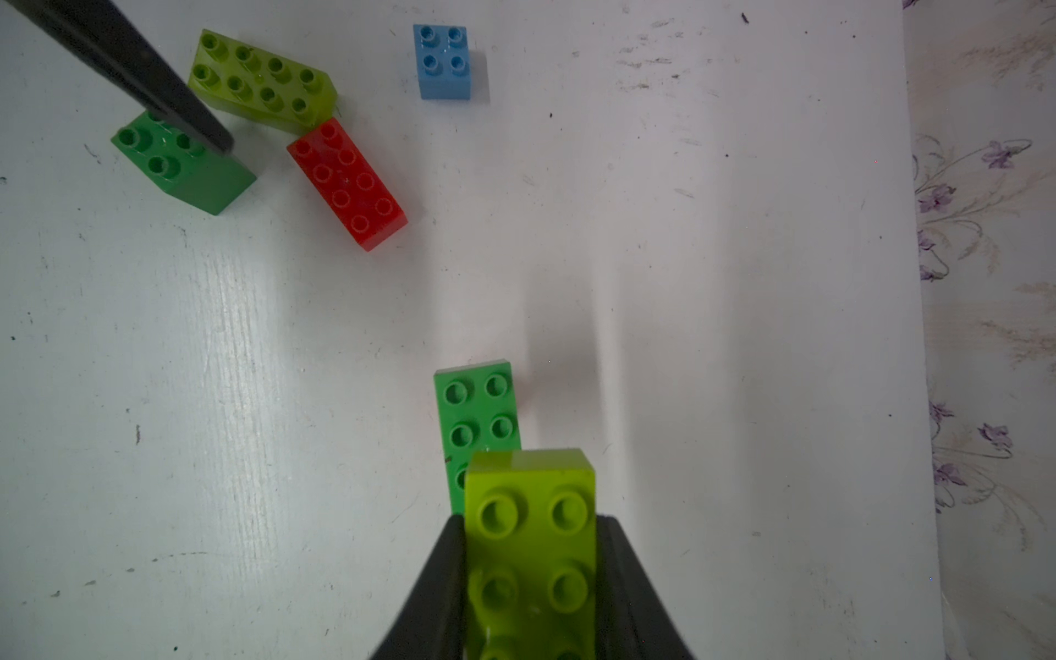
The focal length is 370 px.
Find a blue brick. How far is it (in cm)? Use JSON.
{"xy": [441, 42], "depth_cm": 22.5}
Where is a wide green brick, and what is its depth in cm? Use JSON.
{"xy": [251, 83], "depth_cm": 20.3}
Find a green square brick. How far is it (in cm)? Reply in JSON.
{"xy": [203, 177], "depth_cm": 18.9}
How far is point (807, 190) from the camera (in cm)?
30.6
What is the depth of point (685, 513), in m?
0.280
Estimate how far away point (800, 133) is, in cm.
30.5
